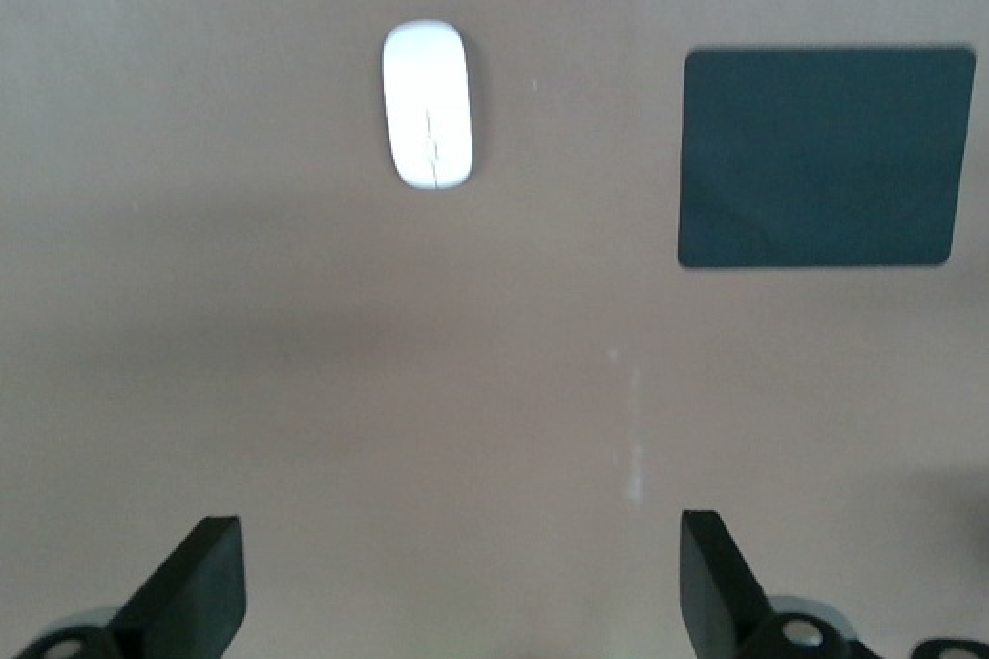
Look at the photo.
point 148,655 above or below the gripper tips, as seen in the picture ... below
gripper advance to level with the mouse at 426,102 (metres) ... 0.367
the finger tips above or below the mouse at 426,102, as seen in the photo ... below
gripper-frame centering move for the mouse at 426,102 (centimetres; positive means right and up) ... [-5.0, 13.2]
